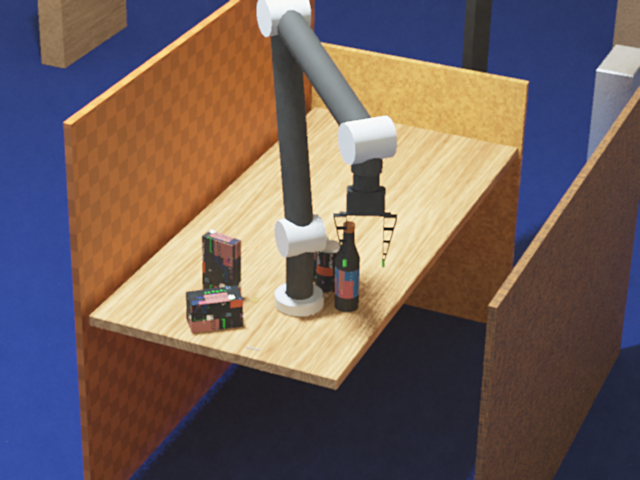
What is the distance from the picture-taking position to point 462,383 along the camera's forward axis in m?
5.04

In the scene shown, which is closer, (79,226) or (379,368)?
(79,226)

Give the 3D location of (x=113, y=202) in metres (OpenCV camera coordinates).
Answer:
(-0.505, -0.092, 4.170)

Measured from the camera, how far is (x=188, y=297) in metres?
4.07

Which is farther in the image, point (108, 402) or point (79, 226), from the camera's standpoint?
point (108, 402)

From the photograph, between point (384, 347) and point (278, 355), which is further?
point (384, 347)

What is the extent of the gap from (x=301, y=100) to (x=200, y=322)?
1.913ft

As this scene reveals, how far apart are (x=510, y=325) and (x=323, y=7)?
4103 millimetres

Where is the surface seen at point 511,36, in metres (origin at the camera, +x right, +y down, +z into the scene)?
(0.834, -0.887, 7.424)

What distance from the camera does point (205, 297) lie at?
4.08 m

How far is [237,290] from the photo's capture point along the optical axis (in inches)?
161.71

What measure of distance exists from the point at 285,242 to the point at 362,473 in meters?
0.87

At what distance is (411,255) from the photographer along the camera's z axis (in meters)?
4.44

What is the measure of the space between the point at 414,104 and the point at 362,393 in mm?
875

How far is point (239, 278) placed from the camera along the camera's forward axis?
420.5cm

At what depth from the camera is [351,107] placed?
12.069ft

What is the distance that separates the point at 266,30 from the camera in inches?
155.00
